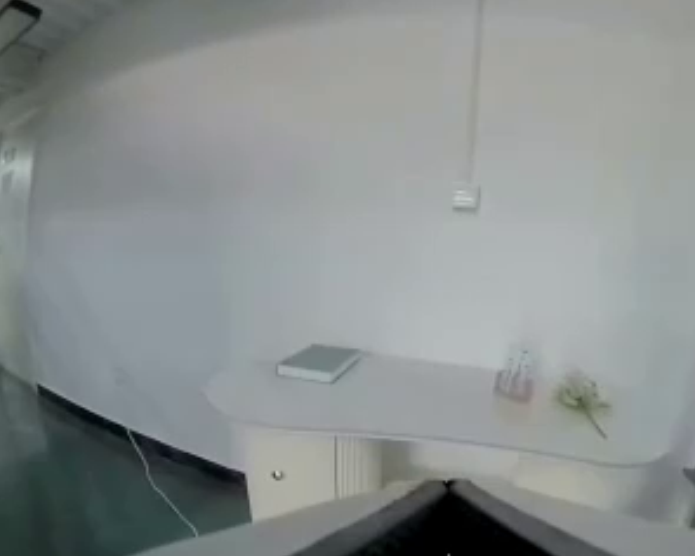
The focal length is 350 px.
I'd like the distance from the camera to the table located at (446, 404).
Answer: Approx. 838 mm.
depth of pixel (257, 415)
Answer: Approx. 773 mm.
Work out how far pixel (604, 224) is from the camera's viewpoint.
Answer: Approx. 983 mm.
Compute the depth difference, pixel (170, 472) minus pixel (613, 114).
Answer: Approx. 783 mm.
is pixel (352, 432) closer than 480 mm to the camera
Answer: No.
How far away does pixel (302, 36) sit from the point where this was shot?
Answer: Approx. 1455 mm.
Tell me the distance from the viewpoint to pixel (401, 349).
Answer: Approx. 1277 mm.
